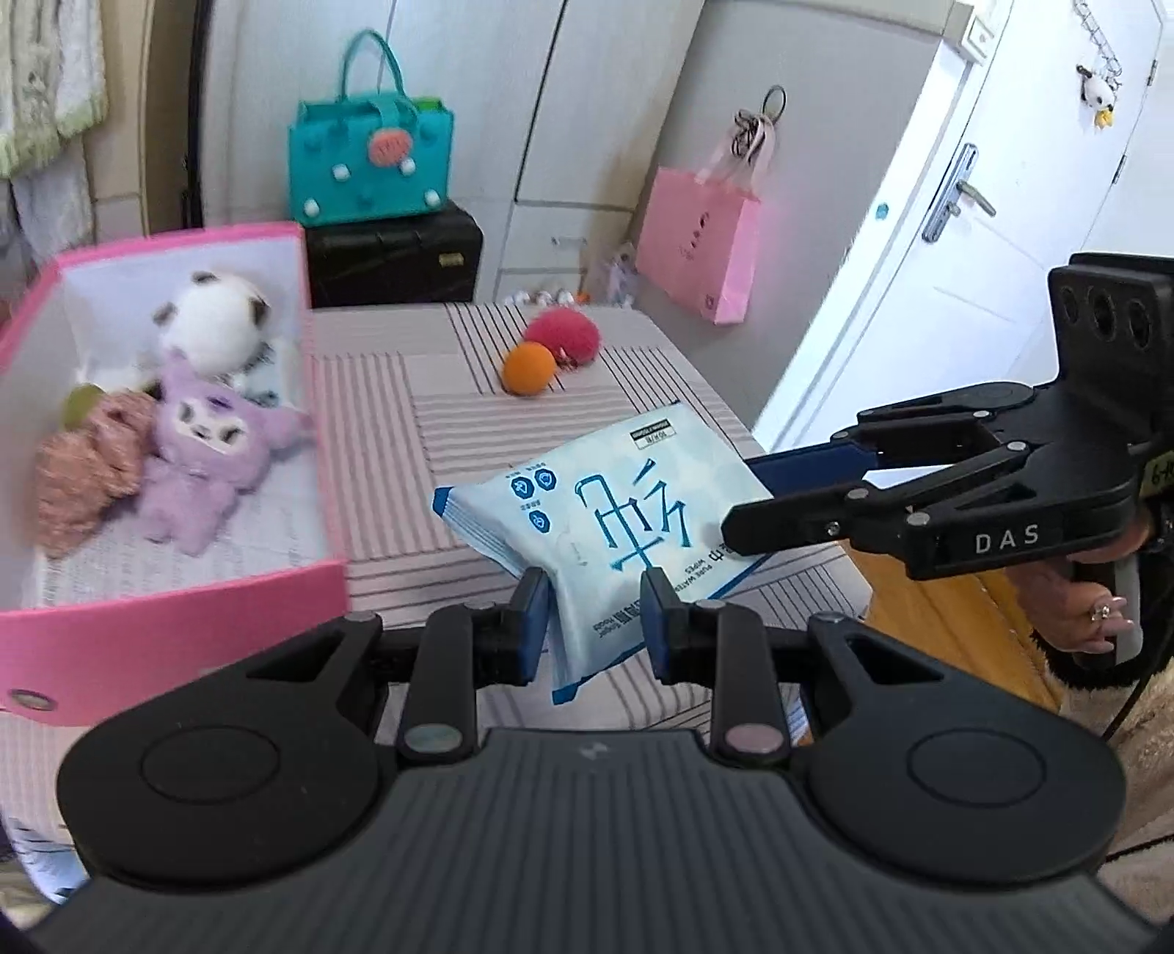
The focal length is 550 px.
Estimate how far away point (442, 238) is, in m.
0.94
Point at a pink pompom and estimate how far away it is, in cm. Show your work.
Location: (569, 332)
Endpoints: (539, 315), (595, 356)
Apparent span = √((595 − 539)² + (356 − 315)²) = 69 px
True span ≈ 6.1 cm
Depth = focal length × true span ÷ apparent span = 550 × 6.1 ÷ 69 = 48.6 cm
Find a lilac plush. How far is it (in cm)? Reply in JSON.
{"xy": [218, 442], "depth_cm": 25.6}
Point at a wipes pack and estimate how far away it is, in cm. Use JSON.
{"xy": [637, 494], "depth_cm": 19.3}
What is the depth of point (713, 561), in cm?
18.9
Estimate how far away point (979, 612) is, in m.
1.38
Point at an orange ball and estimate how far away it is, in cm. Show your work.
Location: (527, 369)
Endpoints: (520, 395), (537, 343)
Apparent span = √((537 − 520)² + (395 − 343)²) = 55 px
True span ≈ 4.2 cm
Depth = focal length × true span ÷ apparent span = 550 × 4.2 ÷ 55 = 42.0 cm
